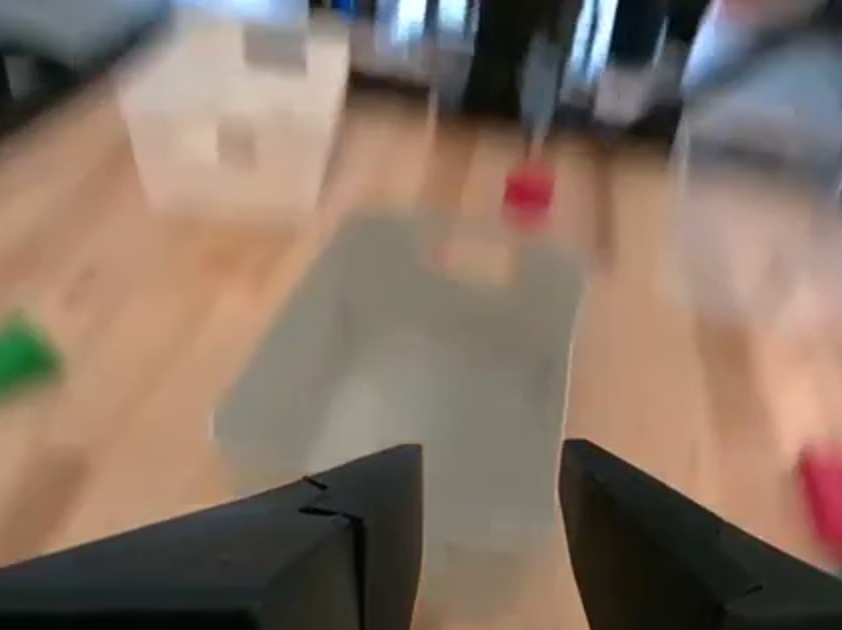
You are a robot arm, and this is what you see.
Along where the gripper points, the separation between its tips and the green block at pixel <11, 361> is 213 millimetres.
Relative to the jaws, the side-to-side position of the green block at pixel <11, 361> is 228 millimetres left.
